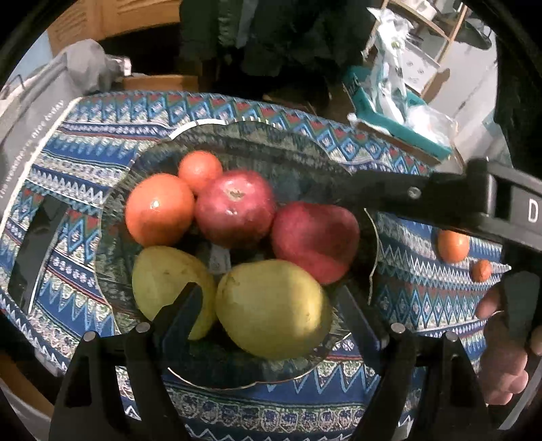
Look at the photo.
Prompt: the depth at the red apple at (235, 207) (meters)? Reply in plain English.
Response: Looking through the camera, the red apple at (235, 207) is about 0.149 m away.

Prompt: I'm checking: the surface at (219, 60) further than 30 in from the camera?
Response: nope

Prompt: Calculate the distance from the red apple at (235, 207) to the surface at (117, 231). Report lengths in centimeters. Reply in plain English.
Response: The 3D distance between the red apple at (235, 207) and the surface at (117, 231) comes to 11.9 cm.

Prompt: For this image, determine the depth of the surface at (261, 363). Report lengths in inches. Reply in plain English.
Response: The surface at (261, 363) sits 4.8 in from the camera.

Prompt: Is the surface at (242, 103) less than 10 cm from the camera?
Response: nope

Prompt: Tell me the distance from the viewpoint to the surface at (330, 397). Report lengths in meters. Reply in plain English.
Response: The z-distance from the camera to the surface at (330, 397) is 0.139 m.

